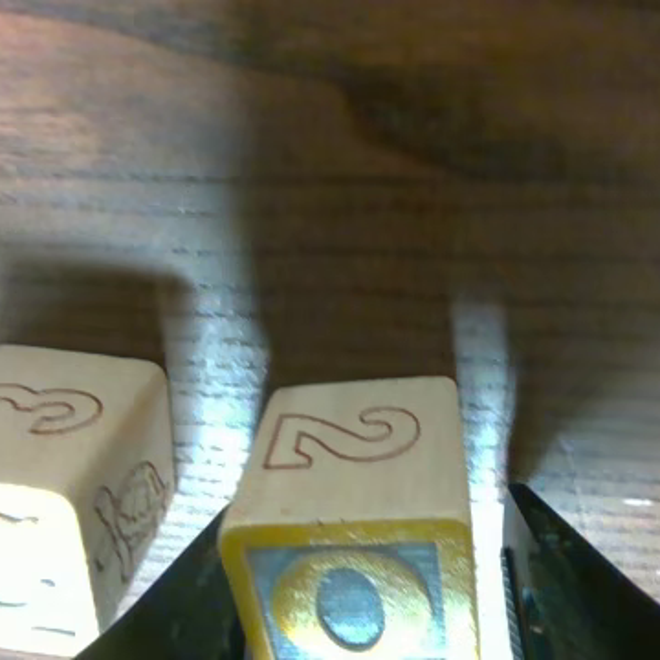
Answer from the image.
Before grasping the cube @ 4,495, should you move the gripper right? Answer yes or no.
No

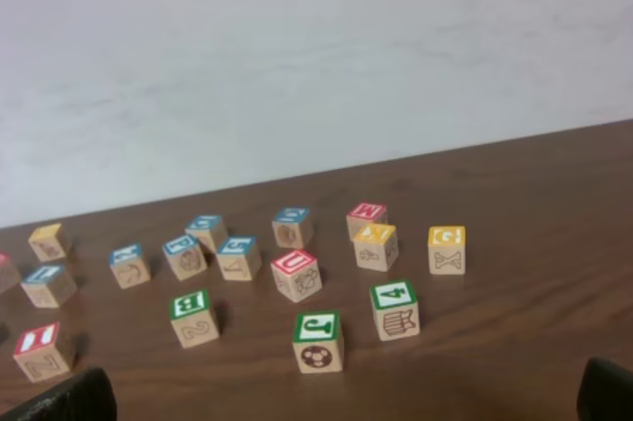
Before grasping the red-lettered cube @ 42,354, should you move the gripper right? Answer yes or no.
No

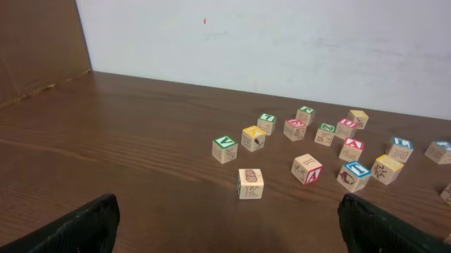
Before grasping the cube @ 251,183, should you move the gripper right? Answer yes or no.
Yes

